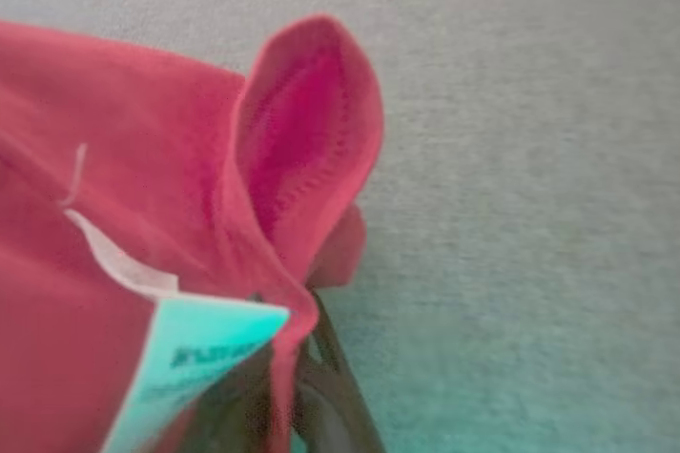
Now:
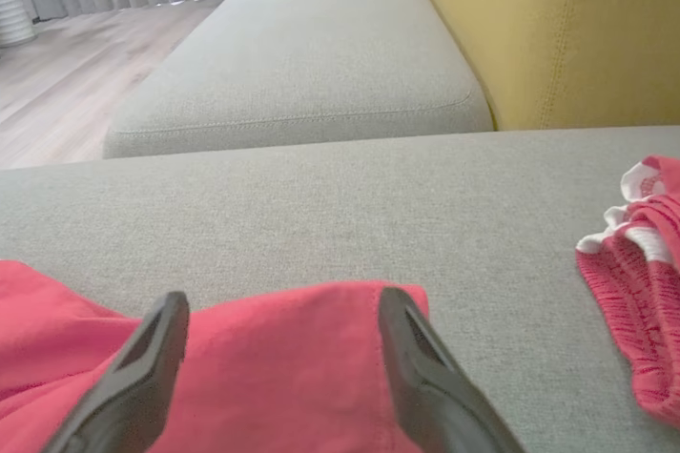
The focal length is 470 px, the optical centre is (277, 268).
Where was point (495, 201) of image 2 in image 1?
[568, 55]
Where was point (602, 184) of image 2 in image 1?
out of view
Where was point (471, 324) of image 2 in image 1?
[508, 387]
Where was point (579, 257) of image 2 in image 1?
out of view
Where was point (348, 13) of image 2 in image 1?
out of view
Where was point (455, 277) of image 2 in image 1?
[478, 251]
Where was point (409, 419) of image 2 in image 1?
on the gripper
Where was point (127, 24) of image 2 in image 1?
out of view
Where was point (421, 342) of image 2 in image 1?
on the gripper
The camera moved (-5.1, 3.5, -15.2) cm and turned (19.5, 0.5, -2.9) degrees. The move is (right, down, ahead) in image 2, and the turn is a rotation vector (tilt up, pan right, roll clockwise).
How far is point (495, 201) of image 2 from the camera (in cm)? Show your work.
In image 1: (568, 55)
Lens distortion: small
Without the rotation = (568, 55) rotated by (-19.5, -0.5, 2.9) degrees = (545, 242)
Disparity in x = 545 − 495 = 50 px
Pixels from centre = 545 − 277 = 268 px
Depth = (focal length × move right − pixels from centre × move ahead) ÷ disparity = (470 × (-5.1) − 268 × (-15.2)) ÷ 50 = (-2397 − (-4073.6)) ÷ 50 = 1676.6 ÷ 50 = 33.5 cm
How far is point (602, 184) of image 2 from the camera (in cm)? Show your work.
In image 1: out of view, so can't triangulate
Estimated depth ≈ 33.0 cm
